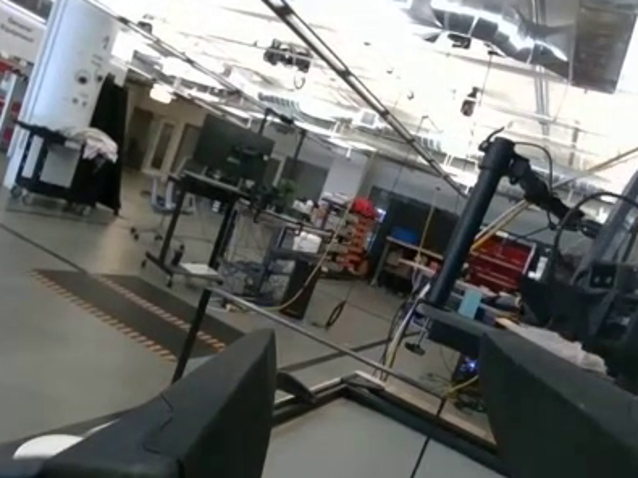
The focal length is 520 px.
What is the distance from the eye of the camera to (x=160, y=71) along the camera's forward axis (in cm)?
448.5

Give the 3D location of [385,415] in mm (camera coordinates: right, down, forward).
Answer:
(79, 212, 615)

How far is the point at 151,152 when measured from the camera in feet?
14.181

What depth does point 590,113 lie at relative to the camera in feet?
13.040

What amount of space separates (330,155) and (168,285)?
76.74 inches

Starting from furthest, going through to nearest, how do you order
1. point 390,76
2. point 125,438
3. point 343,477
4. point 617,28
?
1. point 390,76
2. point 617,28
3. point 343,477
4. point 125,438

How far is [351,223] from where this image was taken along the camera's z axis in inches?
169.98

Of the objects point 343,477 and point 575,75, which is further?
point 575,75

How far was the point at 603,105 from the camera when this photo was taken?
3844 millimetres

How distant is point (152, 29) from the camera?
4.412 m

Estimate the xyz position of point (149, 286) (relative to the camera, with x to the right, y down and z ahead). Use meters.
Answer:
(-0.905, 0.256, 2.807)

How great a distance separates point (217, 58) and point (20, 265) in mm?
2554

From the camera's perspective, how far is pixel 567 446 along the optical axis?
0.072 metres

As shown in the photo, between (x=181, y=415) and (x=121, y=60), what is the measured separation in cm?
488.8

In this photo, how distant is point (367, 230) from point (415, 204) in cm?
45.1

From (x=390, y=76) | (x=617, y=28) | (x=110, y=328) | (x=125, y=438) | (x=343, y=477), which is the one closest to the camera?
(x=125, y=438)

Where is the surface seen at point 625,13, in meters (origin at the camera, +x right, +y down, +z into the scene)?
(1.526, -1.120, 2.582)

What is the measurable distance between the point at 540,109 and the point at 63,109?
11.531ft

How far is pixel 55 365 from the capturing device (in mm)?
1859

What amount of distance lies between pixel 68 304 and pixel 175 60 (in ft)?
9.062

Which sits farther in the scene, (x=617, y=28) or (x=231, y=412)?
(x=617, y=28)

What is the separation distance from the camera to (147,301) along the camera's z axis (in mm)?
2633
